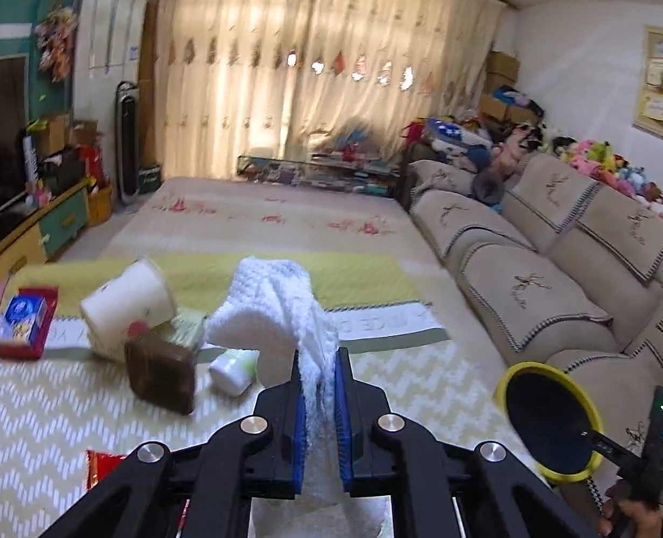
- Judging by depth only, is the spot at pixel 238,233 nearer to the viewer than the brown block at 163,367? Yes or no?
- no
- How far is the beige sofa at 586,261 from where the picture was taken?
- The scene depth at the beige sofa at 586,261 is 133.3 cm.
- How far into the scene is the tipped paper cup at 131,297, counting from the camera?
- The tipped paper cup at 131,297 appears at a camera distance of 26.1 cm.
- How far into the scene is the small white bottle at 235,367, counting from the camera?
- The distance from the camera to the small white bottle at 235,367 is 27.9 cm.
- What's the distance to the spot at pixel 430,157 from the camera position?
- The distance from the camera to the spot at pixel 430,157 is 226.3 cm.
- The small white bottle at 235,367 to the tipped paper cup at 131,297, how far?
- Straight-line distance, the small white bottle at 235,367 to the tipped paper cup at 131,297: 11.7 cm.
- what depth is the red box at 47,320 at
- Looking through the camera, the red box at 47,320 is about 29.6 cm away.
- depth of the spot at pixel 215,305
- Measured from the camera, the spot at pixel 215,305 is 38.9 cm away.
